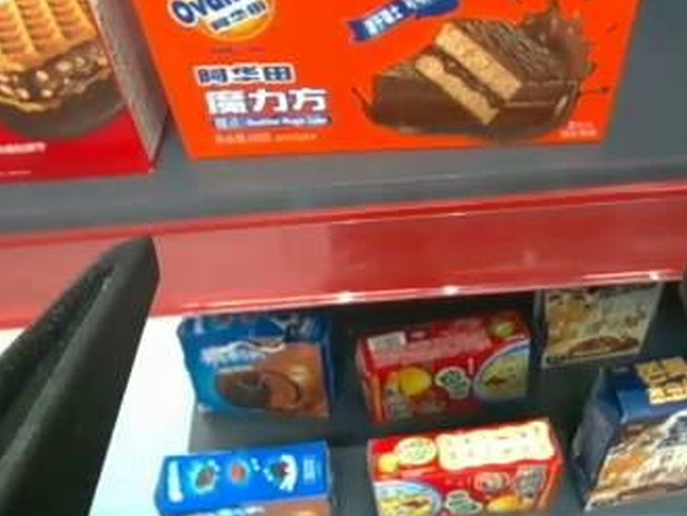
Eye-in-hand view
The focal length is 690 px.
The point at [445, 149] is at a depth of 25.2 cm.
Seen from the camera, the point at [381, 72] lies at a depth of 23.3 cm.
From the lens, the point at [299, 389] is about 54.3 cm away.
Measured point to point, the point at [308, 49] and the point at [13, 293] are 14.4 cm apart.
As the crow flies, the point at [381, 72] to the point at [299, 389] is 35.6 cm.
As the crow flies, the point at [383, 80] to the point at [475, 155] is 4.2 cm.
